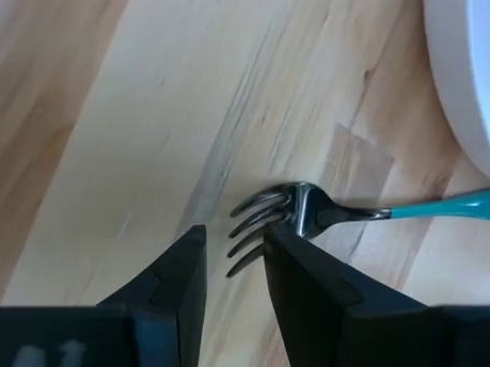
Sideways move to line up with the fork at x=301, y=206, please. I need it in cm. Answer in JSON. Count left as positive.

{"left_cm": -2.9}

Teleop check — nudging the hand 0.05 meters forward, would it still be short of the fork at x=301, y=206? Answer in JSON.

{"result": false}

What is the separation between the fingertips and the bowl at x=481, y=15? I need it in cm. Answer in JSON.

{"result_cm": 16.1}

